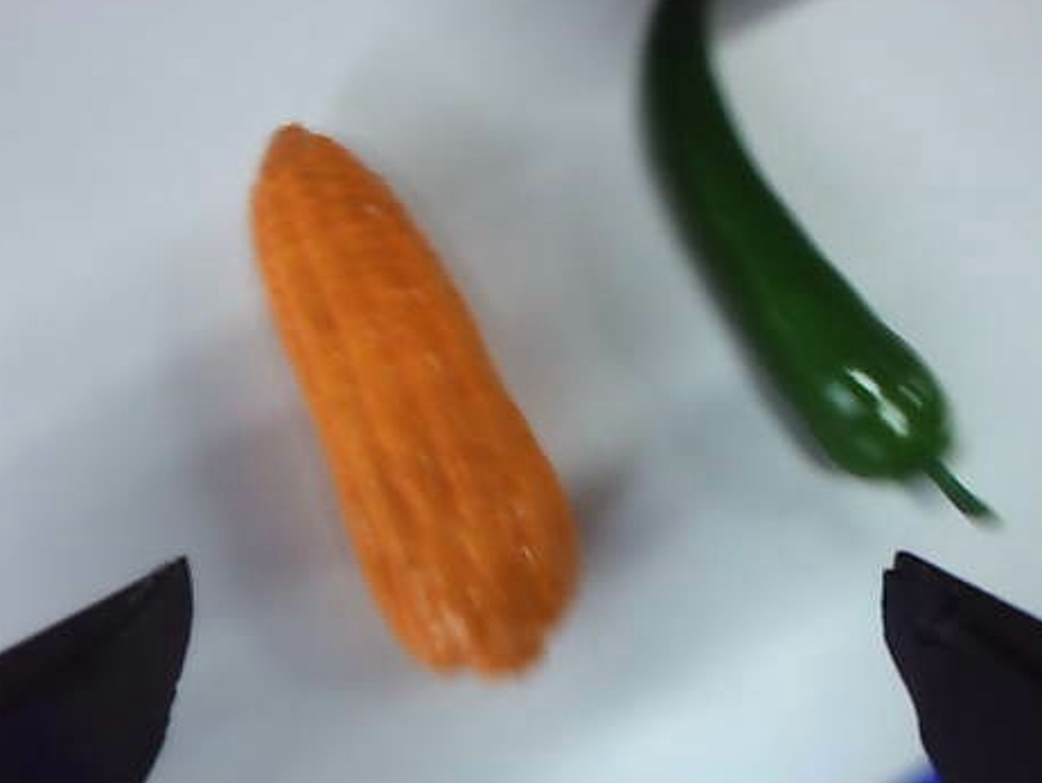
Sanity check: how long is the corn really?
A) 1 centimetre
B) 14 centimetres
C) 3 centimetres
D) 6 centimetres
B
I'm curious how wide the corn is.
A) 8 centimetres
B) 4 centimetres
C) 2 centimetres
B
